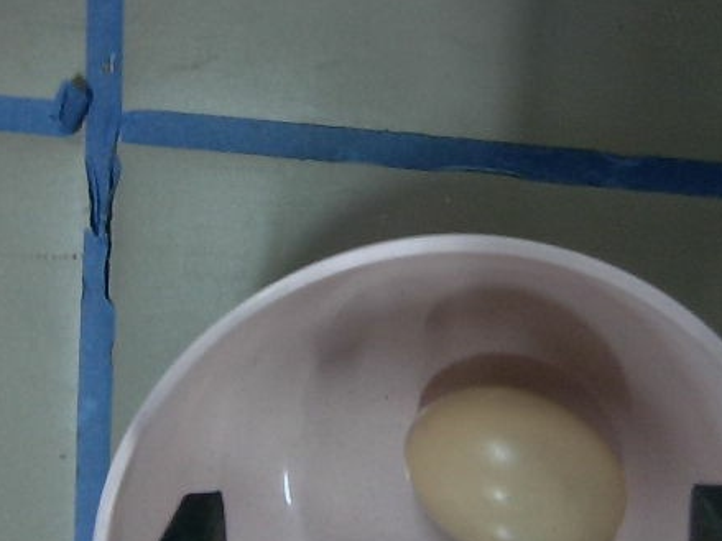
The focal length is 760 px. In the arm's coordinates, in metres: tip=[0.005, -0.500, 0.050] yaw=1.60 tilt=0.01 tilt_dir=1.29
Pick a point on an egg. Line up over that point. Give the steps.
Egg: at (513, 476)
Where the gripper would land: (440, 443)
Error right in the picture: about 0.018 m
Error up in the picture: about -0.007 m
Picture right, in the arm's axes = (cos(yaw), sin(yaw)) = (cos(1.60), sin(1.60)) = (-0.029, 1.000)
Picture up, in the arm's axes = (-sin(yaw), cos(yaw)) = (-1.000, -0.029)
Move = error right * picture right + error up * picture up = 0.018 * (-0.029, 1.000) + (-0.007) * (-1.000, -0.029) = (0.006, 0.018) m
Target = tip + move = (0.005, -0.500) + (0.006, 0.018) = (0.011, -0.482) m
Distance to move = sqrt(0.006^2 + 0.018^2) = 0.019 m
Already lined up (within 0.02 m)? 0.019 < 0.02, so yes
